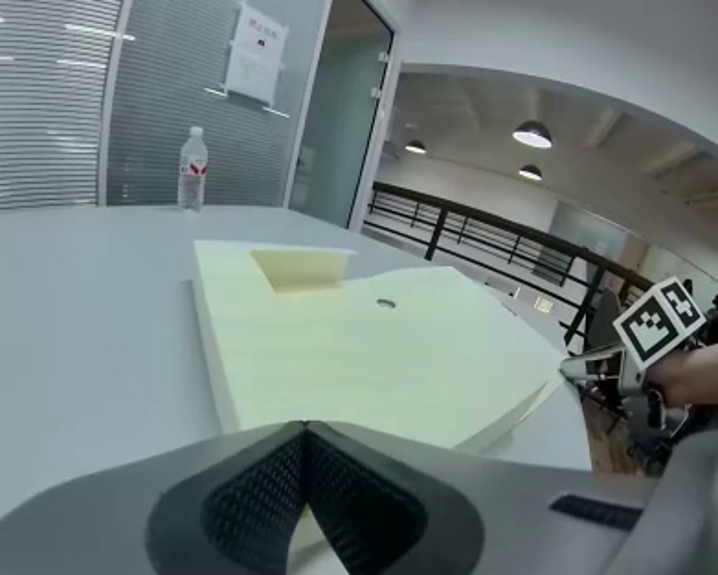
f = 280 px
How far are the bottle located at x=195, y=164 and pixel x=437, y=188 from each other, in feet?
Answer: 16.9
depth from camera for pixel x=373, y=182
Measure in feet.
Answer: 8.2
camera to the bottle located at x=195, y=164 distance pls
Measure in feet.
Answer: 1.9
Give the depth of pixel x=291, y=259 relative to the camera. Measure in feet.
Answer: 1.2
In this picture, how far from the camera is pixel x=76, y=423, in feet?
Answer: 0.3
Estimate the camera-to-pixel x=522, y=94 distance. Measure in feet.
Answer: 10.7
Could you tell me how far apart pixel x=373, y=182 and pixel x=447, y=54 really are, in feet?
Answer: 4.2
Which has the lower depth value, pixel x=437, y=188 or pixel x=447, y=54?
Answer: pixel x=447, y=54
